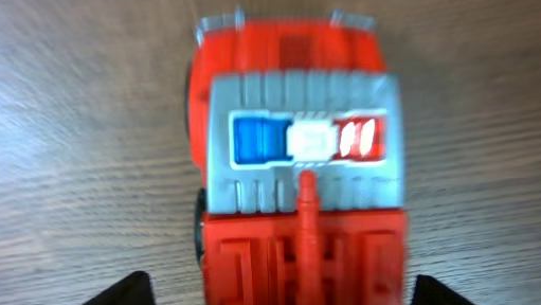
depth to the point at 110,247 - 14.0cm
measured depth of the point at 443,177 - 14.2cm
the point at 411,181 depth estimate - 14.2cm
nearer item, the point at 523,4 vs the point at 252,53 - The point at 252,53
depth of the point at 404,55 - 13.4cm
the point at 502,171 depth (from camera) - 14.3cm
